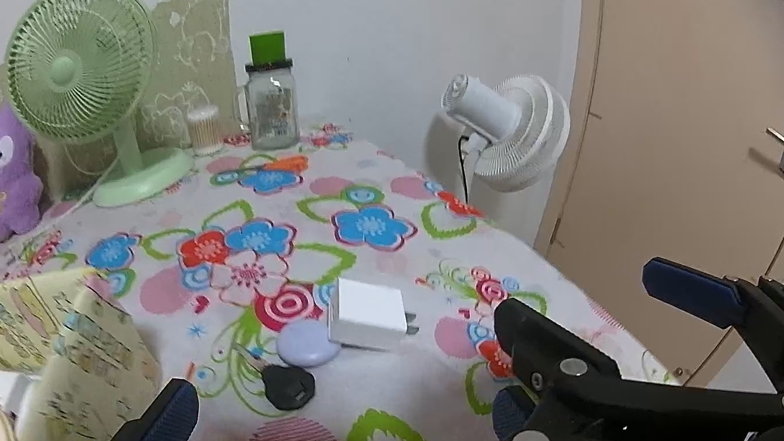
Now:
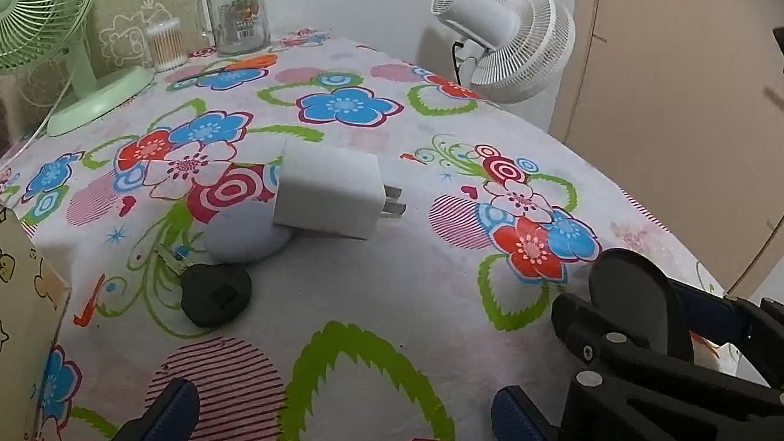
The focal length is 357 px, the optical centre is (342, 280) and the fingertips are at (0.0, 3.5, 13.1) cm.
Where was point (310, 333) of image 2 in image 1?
[356, 415]
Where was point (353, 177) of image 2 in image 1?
[386, 312]
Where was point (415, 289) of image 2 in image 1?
[423, 388]
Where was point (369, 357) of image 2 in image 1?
[394, 432]
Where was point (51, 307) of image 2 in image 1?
[151, 385]
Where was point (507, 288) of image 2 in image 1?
[484, 386]
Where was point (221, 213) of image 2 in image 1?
[287, 326]
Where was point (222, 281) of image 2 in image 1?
[294, 379]
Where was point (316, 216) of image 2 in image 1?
[358, 336]
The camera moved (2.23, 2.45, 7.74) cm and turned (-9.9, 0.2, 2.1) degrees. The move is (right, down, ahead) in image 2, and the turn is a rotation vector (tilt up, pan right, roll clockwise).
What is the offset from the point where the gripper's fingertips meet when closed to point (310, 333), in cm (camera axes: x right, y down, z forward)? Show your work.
In image 1: (356, 415)
Lens distortion: small
Without the rotation = (356, 415) rotated by (9.9, -0.2, -2.1) degrees = (358, 348)
Disparity in x = 358 - 310 = 48 px
Pixels from centre = 358 - 342 = 16 px
Depth = (focal length × move right - pixels from centre × move ahead) / disparity = (357 × 2.23 - 16 × 7.74) / 48 = (796.11 - 123.84) / 48 = 672.27 / 48 = 14.0 cm
Right of the camera = (x - centre x) × depth / focal length = (310 - 342) × 14.0 / 357 = -1.3 cm
Down from the camera = (y - centre y) × depth / focal length = (333 - 280) × 14.0 / 357 = 2.1 cm
From the fingertips = (right, down, depth) - fingertips = (-1.3, 2.1, 14.0) - (0.0, 3.5, 13.1) = (-1.3, -1.4, 0.9) cm
If I closed now, would that point be between the fingertips? maybe
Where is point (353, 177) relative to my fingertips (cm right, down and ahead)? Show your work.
In image 1: (386, 312)
Lens distortion: small
Without the rotation = (386, 312) rotated by (9.9, -0.2, -2.1) degrees = (385, 249)
Disparity in y = 249 - 177 = 72 px
Pixels from centre = 249 - 280 = -31 px
Depth = (focal length × move down - pixels from centre × move ahead) / disparity = (357 × 2.45 - (-31) × 7.74) / 72 = (874.65 - (-239.94)) / 72 = 1114.59 / 72 = 15.5 cm
Right of the camera ≈ 0.5 cm
Down from the camera ≈ -4.7 cm
From the fingertips = (right, down, depth) - fingertips = (0.5, -4.7, 15.5) - (0.0, 3.5, 13.1) = (0.5, -8.2, 2.4) cm
If I closed now, would that point be between the fingertips? no
